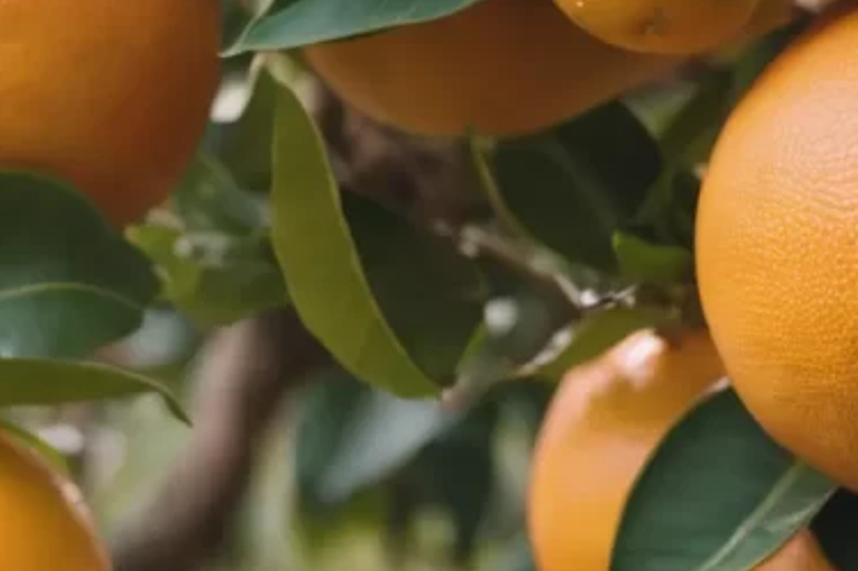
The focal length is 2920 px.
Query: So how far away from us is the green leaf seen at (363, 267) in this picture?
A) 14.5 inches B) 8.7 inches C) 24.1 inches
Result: C
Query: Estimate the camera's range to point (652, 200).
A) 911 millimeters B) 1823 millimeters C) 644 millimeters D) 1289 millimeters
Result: C
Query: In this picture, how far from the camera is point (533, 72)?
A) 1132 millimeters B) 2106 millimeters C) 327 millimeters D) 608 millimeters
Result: D
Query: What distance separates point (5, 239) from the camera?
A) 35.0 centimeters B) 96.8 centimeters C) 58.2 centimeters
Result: C
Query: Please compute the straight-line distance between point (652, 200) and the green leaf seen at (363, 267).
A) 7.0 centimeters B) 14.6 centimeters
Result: A
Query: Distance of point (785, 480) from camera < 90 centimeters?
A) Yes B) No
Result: A
